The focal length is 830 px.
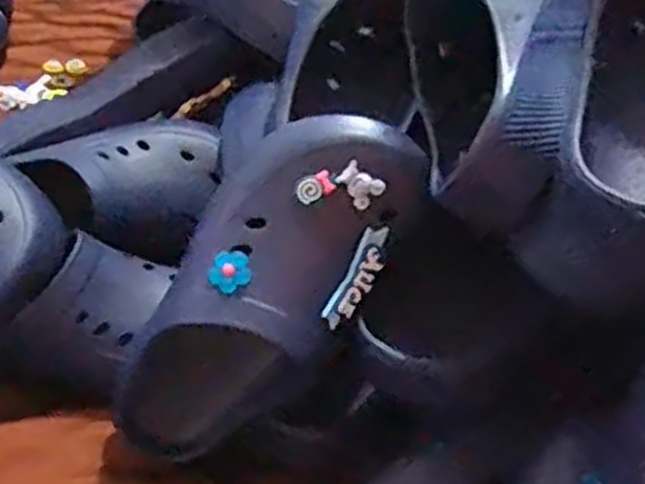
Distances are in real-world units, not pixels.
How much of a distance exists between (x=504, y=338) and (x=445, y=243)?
61mm

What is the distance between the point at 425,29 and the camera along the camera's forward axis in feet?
1.834

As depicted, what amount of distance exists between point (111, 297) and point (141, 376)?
0.066 meters

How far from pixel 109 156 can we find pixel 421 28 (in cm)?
26.5

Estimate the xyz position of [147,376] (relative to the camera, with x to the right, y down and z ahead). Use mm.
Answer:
(-121, 93, 567)

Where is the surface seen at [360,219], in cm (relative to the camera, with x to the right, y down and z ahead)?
(1.9, -1.3, 49.9)

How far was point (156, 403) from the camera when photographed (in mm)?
565

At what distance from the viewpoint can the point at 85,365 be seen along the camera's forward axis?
586mm

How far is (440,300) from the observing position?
1.657ft

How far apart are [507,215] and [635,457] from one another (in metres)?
0.140

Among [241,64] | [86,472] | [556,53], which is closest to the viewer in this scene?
[556,53]

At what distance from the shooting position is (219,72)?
748 millimetres

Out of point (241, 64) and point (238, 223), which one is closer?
point (238, 223)

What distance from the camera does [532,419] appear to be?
48.7 centimetres

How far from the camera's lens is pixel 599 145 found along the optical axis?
0.409 metres

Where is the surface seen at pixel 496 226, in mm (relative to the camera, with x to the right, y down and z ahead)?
(92, -8, 496)

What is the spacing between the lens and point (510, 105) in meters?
0.444

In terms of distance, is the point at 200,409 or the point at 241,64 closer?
the point at 200,409

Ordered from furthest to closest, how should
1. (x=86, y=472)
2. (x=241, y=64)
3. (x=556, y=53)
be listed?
(x=241, y=64)
(x=86, y=472)
(x=556, y=53)

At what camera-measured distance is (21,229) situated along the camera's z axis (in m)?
0.579

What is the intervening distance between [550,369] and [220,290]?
18.4 centimetres

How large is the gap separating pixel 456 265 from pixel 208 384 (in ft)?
0.590
